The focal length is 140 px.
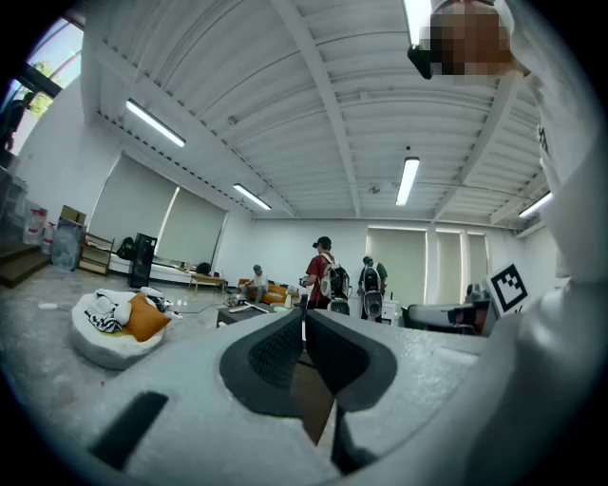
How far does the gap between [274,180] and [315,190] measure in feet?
3.197

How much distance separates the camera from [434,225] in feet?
9.998

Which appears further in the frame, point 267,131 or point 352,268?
point 352,268

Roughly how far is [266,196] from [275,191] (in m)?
0.530

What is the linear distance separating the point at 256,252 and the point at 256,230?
0.850 meters

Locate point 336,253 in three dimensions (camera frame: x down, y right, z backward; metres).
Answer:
(0.395, 0.878, -3.824)

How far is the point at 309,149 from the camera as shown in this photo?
2.050 m

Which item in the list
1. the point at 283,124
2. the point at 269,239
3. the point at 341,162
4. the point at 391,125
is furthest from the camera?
the point at 269,239

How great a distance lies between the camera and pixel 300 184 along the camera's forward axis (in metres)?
3.059

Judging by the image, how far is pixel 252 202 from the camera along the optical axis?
450.0 cm

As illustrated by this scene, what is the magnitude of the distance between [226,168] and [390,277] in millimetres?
4674

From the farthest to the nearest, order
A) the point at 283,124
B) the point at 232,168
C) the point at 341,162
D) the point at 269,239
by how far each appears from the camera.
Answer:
the point at 269,239 → the point at 232,168 → the point at 341,162 → the point at 283,124

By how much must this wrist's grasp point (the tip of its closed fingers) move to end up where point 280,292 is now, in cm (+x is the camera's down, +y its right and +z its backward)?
(140.4, -65.3, -362.3)

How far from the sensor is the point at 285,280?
415.6 centimetres

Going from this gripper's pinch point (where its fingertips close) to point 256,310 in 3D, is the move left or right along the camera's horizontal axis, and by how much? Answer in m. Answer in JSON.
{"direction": "left", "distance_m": 0.365}

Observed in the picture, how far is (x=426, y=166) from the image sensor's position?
1730 mm

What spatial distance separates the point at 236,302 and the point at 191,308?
3.367 ft

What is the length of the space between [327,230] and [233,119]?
3401 mm

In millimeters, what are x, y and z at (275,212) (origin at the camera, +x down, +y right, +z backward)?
(-955, -993, -4893)

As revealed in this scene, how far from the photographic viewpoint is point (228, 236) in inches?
180.47

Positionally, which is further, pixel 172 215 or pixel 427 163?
pixel 172 215

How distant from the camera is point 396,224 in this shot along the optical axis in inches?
135.62

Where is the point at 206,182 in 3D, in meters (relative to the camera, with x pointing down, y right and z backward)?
(-1.652, -2.840, -3.537)

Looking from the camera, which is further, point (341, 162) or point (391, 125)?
point (341, 162)

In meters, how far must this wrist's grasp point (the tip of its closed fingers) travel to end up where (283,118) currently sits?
2.218

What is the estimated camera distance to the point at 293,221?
15.366ft

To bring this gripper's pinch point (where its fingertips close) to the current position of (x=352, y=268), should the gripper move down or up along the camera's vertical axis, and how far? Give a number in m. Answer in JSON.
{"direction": "down", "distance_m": 0.689}
